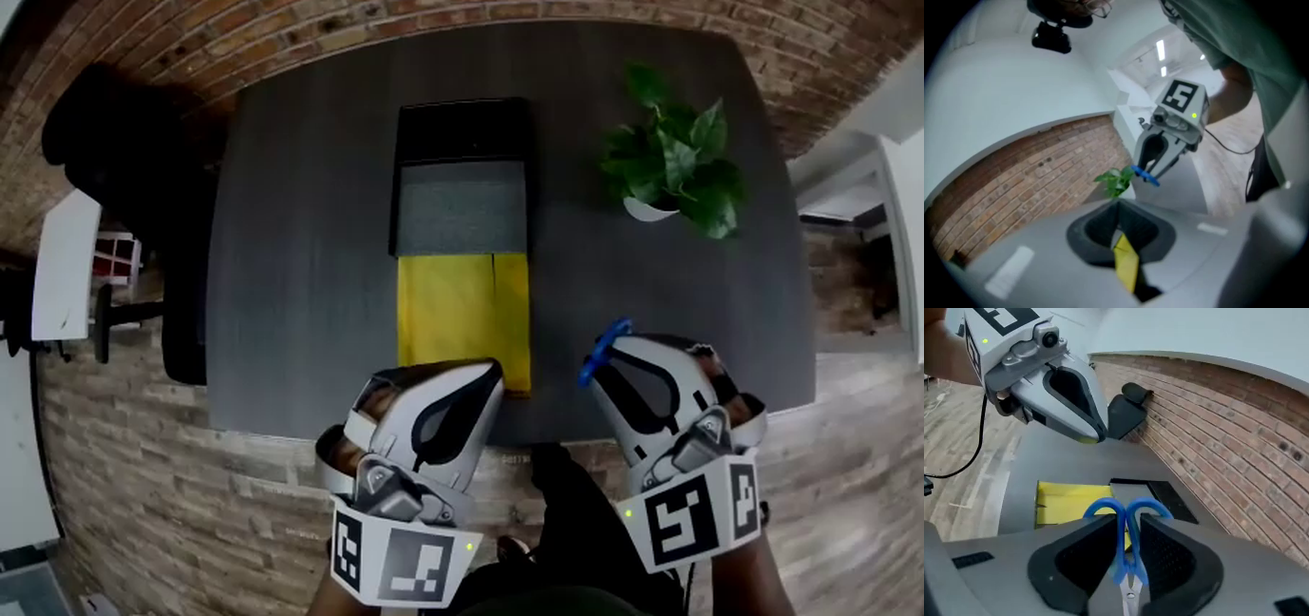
What's the distance to point x=1253, y=453 from the camera position in cm? Just the number.
Answer: 44.9
Figure out whether point x=1099, y=337 or point x=1239, y=500 is nearer the camera.
Answer: point x=1239, y=500
Say the depth of point x=1077, y=448. Use cm. Just the number.
Answer: 63.9
I need to know which of point x=1162, y=499 and point x=1126, y=430 is farther from the camera.
Answer: point x=1126, y=430
How far is point x=1162, y=499 located from point x=1126, y=430 in cm? Just the number.
Answer: 67.4
what depth is point x=1035, y=400 at
Use cm. Just the number.
Answer: 12.2
